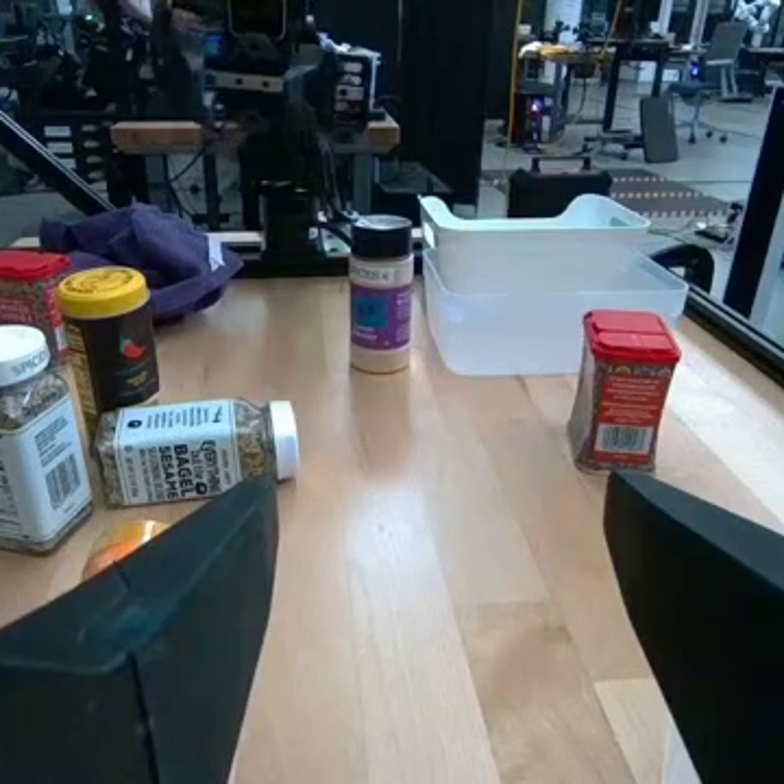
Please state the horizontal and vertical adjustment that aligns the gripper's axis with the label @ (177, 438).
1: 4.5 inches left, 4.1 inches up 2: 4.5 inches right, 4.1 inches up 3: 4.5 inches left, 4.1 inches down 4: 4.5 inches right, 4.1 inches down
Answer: 3: 4.5 inches left, 4.1 inches down
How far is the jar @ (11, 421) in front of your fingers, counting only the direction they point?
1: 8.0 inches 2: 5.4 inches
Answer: 1: 8.0 inches
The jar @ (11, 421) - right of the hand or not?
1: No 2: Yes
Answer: 1: No
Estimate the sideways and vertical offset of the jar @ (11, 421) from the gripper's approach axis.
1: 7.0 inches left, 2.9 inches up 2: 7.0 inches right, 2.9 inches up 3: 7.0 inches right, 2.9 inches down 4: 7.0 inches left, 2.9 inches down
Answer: 4: 7.0 inches left, 2.9 inches down
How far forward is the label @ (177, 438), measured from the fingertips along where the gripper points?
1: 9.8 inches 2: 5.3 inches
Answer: 1: 9.8 inches
